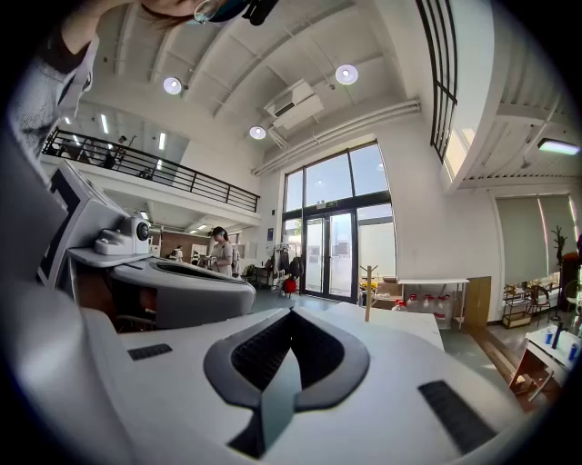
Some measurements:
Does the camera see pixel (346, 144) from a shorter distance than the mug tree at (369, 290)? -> No.
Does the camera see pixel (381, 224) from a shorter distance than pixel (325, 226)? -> Yes.
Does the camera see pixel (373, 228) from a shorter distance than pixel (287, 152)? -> Yes.
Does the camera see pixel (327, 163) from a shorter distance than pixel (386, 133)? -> No.
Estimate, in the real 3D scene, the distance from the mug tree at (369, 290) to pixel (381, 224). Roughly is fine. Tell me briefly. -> Just about 2.9 metres.
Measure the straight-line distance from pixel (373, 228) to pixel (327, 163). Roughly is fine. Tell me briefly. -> 2.6 metres
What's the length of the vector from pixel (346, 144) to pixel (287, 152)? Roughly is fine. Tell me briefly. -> 2.0 metres or so.
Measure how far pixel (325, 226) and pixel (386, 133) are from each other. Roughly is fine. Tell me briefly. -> 3.1 metres
